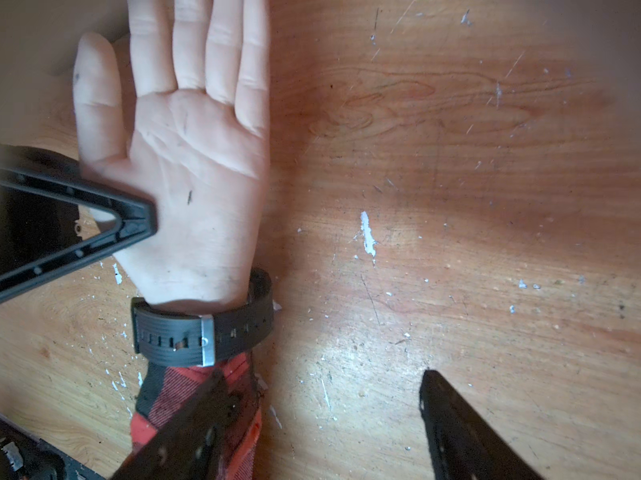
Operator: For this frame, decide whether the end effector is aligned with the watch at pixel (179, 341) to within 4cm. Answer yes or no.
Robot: No.
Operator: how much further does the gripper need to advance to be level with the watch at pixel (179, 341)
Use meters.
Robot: 0.037m forward.
